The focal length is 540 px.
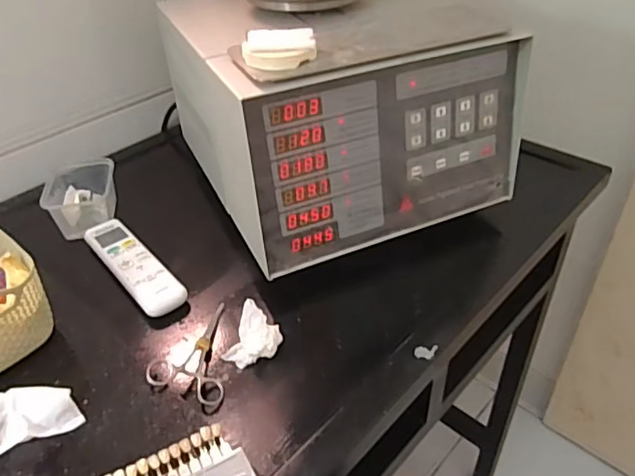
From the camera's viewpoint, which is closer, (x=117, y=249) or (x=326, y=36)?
(x=326, y=36)

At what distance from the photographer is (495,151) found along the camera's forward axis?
62.0cm

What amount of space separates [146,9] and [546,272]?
2.292 ft

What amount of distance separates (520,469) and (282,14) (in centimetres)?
112.4

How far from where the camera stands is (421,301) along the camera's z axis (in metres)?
0.677

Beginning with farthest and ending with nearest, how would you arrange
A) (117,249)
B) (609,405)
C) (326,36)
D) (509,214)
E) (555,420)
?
(555,420) → (609,405) → (509,214) → (117,249) → (326,36)

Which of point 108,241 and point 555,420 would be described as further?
point 555,420

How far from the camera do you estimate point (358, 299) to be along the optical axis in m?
0.571

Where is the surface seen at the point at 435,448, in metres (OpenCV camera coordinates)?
(0.248, 0.443, 1.127)

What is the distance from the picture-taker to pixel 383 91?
1.736 ft

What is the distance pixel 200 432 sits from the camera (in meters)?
0.421

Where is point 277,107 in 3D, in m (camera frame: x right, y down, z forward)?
(-0.036, -0.120, 0.490)

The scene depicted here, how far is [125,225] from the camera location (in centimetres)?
66.5

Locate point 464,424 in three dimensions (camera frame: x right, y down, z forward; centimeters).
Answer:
(28.8, 36.5, 104.9)

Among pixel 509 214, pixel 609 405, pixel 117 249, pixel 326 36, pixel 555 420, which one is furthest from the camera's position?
pixel 555 420

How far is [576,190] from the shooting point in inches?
28.83

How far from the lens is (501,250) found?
706mm

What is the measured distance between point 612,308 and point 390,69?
0.731 meters

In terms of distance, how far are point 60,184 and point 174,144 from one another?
0.223 metres

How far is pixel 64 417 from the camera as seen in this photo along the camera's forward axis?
0.441 m

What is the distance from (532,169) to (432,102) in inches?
9.03

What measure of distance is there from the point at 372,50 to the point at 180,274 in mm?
314

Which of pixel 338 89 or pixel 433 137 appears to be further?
pixel 433 137
